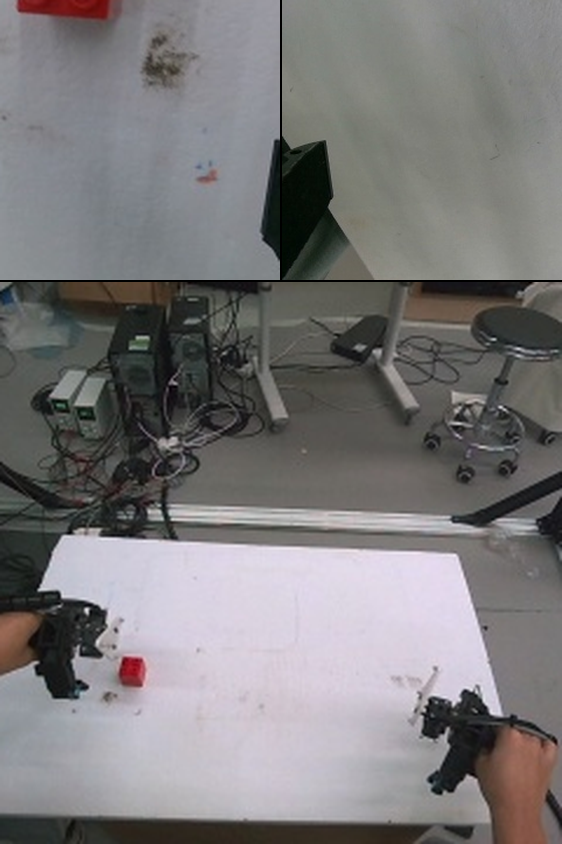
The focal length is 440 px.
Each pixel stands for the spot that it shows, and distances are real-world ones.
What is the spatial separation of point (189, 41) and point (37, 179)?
91 mm

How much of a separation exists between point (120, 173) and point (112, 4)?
7.8cm

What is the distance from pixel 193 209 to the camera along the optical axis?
0.202m

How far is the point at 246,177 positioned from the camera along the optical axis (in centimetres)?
19.6

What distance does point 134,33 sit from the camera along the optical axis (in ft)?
0.596

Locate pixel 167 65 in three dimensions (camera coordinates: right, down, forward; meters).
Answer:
(0.010, -0.030, 0.185)

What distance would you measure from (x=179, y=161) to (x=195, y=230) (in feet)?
0.110

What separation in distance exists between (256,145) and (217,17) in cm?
5.5

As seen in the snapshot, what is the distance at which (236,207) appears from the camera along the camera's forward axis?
0.658 feet

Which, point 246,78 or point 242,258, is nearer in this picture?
point 246,78

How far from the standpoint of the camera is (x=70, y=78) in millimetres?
188

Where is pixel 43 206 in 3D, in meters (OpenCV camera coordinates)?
(-0.046, 0.031, 0.205)

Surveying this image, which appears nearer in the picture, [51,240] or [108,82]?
[108,82]

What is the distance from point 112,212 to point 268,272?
75mm

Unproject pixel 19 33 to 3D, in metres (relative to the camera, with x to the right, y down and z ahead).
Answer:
(-0.052, -0.046, 0.184)

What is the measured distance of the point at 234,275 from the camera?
0.687 feet

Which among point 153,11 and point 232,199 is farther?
point 232,199

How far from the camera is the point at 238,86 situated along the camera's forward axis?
0.609 feet

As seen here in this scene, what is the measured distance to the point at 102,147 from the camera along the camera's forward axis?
196 mm

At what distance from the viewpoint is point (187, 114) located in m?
0.190
